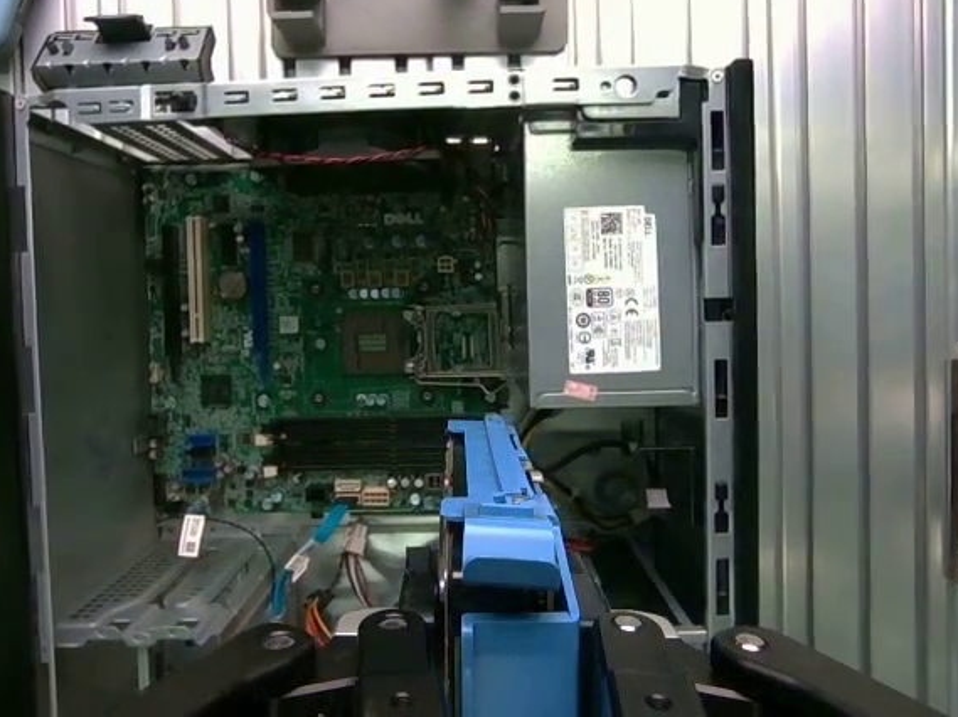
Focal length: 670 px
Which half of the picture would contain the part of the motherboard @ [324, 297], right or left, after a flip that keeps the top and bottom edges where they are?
right
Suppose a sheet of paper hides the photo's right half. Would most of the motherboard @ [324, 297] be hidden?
no
